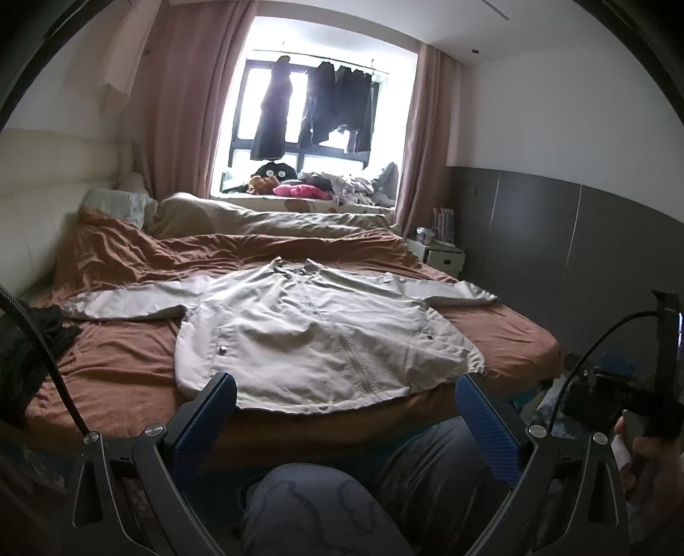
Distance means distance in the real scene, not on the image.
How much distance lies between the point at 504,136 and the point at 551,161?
1.582 feet

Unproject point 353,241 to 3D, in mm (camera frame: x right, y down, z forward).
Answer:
(48, -263, 1223)

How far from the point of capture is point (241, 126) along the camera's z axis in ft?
6.81

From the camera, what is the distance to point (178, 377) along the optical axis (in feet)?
1.12

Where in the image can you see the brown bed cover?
[111, 368]

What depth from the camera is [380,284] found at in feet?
3.10

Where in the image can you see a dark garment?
(26, 355)

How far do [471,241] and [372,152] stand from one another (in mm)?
1419

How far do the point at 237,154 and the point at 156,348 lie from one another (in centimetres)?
245.8

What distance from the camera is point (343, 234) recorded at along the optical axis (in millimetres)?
1392

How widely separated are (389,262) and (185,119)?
170.0cm

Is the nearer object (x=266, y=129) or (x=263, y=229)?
(x=263, y=229)

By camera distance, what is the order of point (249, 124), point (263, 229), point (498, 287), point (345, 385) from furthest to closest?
1. point (249, 124)
2. point (498, 287)
3. point (263, 229)
4. point (345, 385)

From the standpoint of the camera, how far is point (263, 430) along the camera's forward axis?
0.32 metres

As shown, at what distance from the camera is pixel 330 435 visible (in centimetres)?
34.7

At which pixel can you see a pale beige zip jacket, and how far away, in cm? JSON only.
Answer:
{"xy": [316, 329], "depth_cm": 54.4}

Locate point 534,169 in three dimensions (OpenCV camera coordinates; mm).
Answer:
(1333, -898, 1321)

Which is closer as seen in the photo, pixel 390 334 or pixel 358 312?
pixel 390 334

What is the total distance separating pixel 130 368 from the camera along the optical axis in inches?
13.95

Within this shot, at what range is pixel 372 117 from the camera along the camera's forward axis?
2.15 meters
